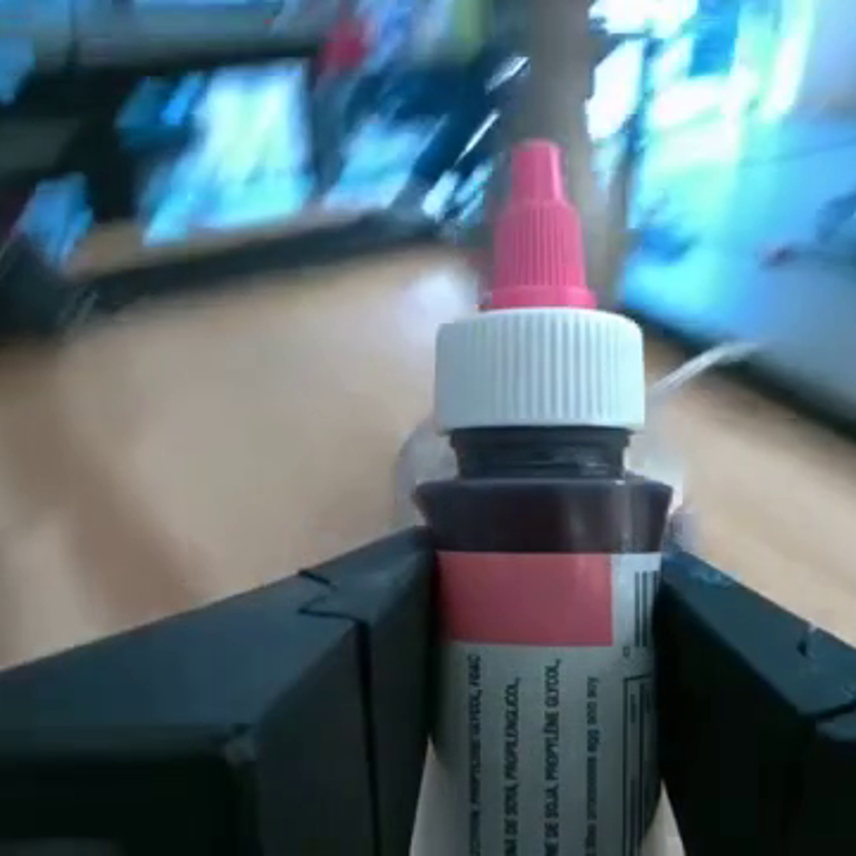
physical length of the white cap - 24 mm.
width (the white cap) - 13 mm.
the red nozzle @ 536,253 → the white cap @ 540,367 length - 15 mm.
